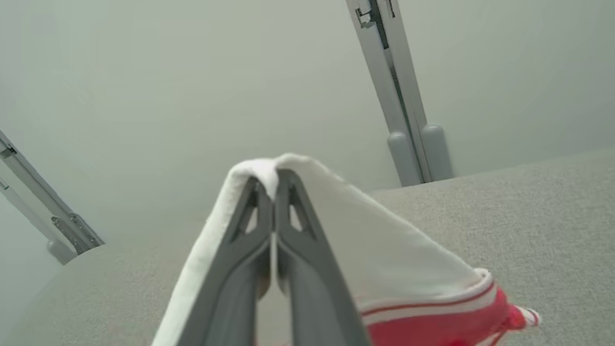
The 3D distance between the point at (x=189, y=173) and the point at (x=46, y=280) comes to 49.7 cm.
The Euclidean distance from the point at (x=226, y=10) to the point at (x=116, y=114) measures 39.4 cm.
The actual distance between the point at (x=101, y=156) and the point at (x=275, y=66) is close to 55.7 cm.
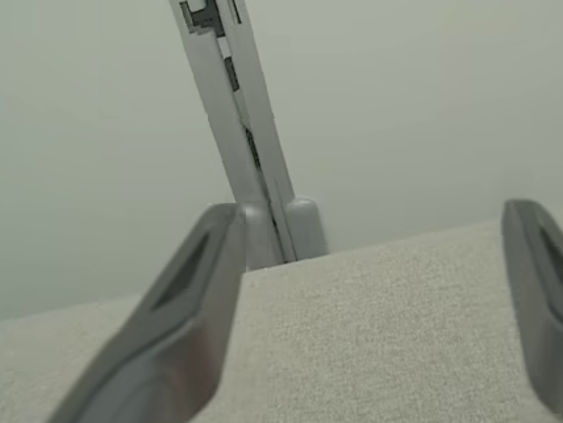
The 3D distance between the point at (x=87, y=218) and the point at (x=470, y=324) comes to 60.3 cm.
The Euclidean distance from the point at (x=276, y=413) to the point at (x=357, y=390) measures 4.3 cm.
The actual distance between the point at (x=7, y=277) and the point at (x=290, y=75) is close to 46.6 cm.
